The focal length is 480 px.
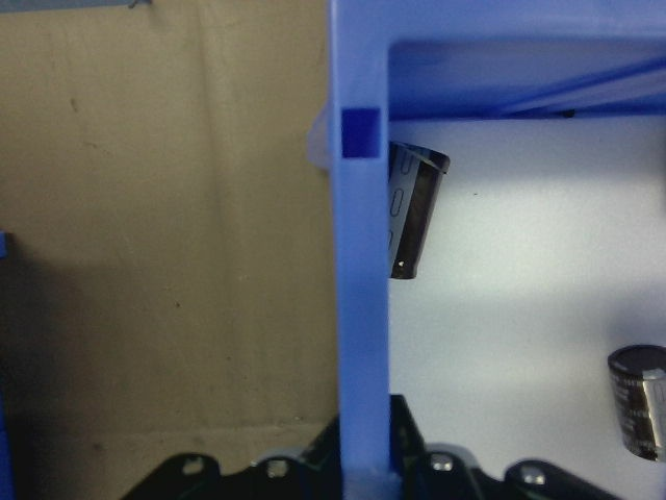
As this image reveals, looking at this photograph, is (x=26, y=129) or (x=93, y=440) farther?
(x=93, y=440)

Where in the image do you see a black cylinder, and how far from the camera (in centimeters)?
[414, 214], 20.4 centimeters

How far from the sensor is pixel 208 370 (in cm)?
27.1

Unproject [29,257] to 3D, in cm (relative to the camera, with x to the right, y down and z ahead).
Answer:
(-16.5, 0.5, 25.8)

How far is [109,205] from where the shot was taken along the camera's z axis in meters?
0.25

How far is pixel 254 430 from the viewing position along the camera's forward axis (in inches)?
10.98

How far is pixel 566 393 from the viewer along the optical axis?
25.1 centimetres

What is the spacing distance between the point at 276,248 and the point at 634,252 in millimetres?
181

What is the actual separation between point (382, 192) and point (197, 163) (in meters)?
0.17

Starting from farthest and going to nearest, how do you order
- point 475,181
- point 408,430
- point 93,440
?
point 93,440, point 475,181, point 408,430

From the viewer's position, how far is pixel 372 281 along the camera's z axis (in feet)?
0.37

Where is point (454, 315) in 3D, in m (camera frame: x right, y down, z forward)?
(0.059, 0.033, 0.243)

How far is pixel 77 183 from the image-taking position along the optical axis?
251mm

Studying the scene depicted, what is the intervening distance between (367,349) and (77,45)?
0.22 metres

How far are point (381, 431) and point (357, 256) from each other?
45 millimetres

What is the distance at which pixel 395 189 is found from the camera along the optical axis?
203 millimetres

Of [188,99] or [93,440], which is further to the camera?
[93,440]

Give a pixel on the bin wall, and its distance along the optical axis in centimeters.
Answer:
(362, 313), 11.5 centimeters

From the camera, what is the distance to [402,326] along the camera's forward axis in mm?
243
